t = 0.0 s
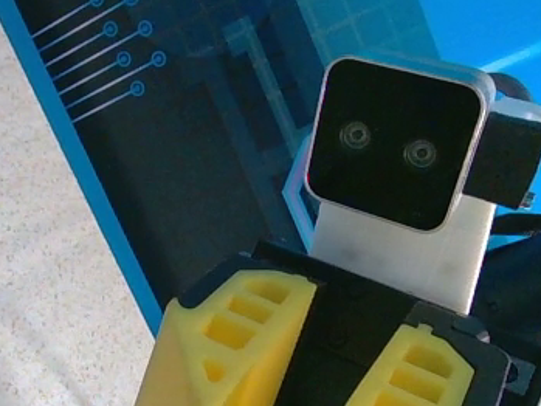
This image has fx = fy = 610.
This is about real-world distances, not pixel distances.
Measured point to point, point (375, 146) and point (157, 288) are 24.7 in apart.
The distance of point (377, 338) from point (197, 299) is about 2.3 in.
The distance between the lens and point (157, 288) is 29.9 in.
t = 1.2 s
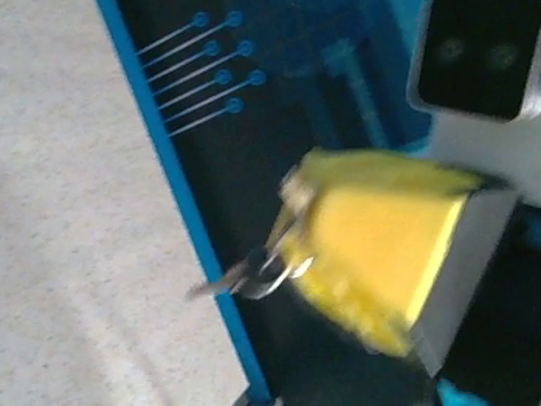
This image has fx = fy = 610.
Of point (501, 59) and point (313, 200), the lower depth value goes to point (313, 200).
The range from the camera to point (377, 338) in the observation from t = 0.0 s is 6.7 in.
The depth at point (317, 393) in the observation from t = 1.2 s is 29.9 in.
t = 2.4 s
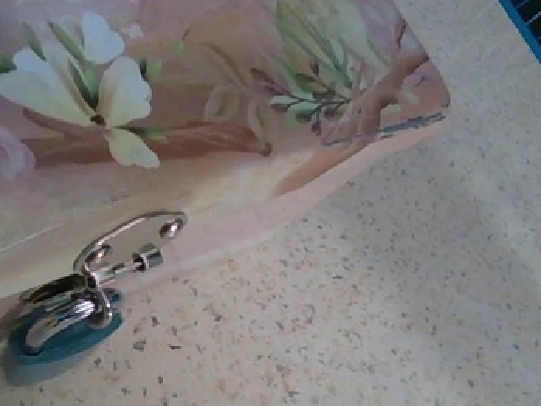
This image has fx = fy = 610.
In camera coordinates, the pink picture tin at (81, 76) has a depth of 3.9 in.
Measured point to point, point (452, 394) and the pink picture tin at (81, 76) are 8.5 in apart.
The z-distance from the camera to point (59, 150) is 3.4 in.
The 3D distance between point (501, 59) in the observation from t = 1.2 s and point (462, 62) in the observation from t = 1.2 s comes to 0.5 in.
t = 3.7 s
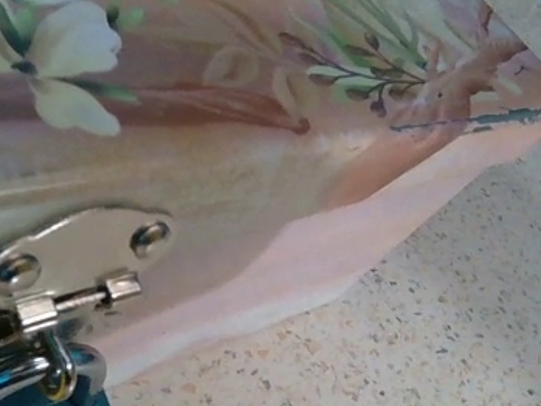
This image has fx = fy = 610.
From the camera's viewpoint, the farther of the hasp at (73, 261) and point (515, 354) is point (515, 354).
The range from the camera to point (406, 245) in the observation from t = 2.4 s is 11.3 in.
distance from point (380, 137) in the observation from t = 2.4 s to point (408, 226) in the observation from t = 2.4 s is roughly 6.1 in
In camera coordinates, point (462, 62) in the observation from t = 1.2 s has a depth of 8.3 in.
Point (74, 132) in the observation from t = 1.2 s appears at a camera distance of 22.9 in.
